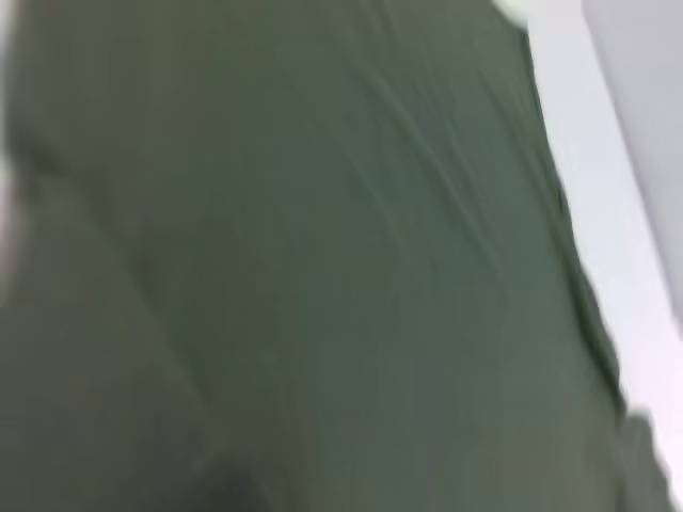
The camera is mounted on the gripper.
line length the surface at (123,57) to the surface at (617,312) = 554 millimetres.
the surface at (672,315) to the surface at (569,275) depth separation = 270 millimetres.
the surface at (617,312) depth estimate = 655 millimetres.
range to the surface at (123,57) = 260 millimetres.
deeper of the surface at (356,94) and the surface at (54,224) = The surface at (356,94).
